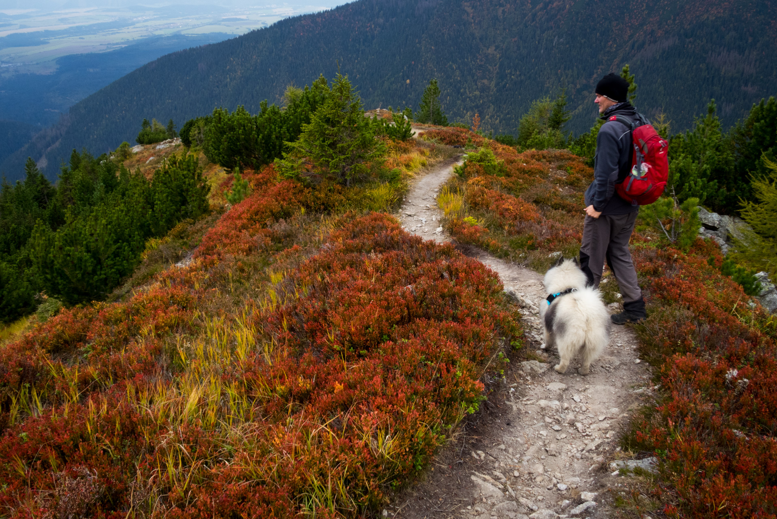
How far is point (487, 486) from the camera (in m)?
2.881
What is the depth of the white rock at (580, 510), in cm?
260.4
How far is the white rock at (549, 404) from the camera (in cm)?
385.4
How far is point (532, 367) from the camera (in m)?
4.418
